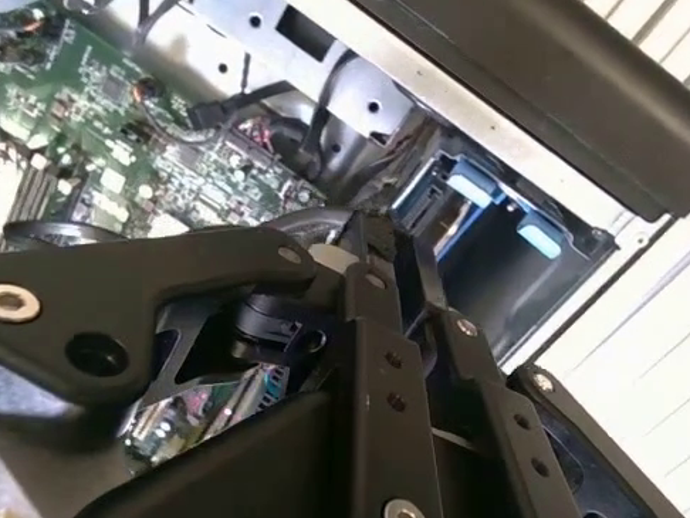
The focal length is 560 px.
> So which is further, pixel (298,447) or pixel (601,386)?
pixel (601,386)
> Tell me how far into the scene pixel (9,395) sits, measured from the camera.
6.3 centimetres
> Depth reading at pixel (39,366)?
6.3 centimetres
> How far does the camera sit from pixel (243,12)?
24.0 centimetres
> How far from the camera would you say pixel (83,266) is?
8.0 centimetres
